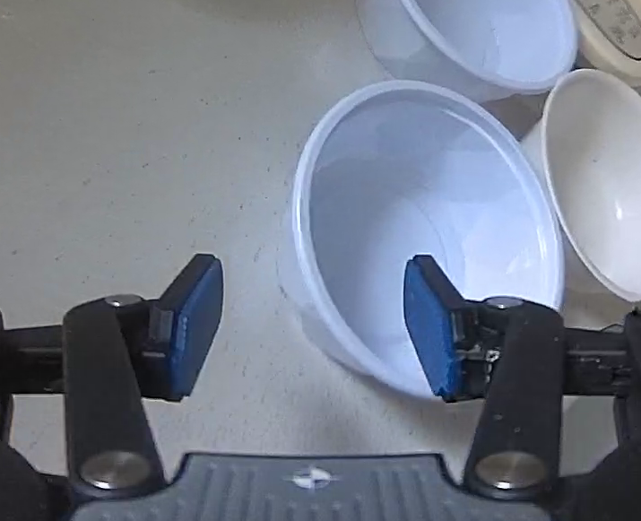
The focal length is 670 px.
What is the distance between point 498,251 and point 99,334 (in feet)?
0.692

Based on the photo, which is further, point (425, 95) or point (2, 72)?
point (425, 95)

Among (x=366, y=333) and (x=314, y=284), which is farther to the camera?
(x=366, y=333)

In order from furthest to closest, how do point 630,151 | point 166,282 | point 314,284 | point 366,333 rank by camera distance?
point 630,151 → point 366,333 → point 166,282 → point 314,284

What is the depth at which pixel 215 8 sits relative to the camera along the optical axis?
0.877 ft

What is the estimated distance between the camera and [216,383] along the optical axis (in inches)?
9.15

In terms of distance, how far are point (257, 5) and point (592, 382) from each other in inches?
9.19

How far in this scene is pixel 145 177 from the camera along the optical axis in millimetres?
237

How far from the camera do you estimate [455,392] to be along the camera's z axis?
0.111 metres

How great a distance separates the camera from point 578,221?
0.334 metres

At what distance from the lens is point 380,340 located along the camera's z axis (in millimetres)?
262

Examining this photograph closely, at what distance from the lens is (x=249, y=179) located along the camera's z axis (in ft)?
0.843

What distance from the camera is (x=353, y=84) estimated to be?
0.957 ft

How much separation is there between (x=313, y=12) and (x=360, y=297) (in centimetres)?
13.0

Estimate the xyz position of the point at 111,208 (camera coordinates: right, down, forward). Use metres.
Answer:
(-0.072, -0.016, 0.229)

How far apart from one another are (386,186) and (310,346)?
0.076m

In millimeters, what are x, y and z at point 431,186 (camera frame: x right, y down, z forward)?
(46, -30, 281)

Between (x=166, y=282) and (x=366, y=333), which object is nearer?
(x=166, y=282)

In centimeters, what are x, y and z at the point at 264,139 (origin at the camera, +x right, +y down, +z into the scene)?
(-2.2, -4.7, 26.4)

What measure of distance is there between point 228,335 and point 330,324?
47 millimetres

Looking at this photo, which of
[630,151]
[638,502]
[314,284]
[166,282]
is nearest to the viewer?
[638,502]

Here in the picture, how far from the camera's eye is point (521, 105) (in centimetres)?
34.0

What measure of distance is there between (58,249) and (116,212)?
0.082 ft
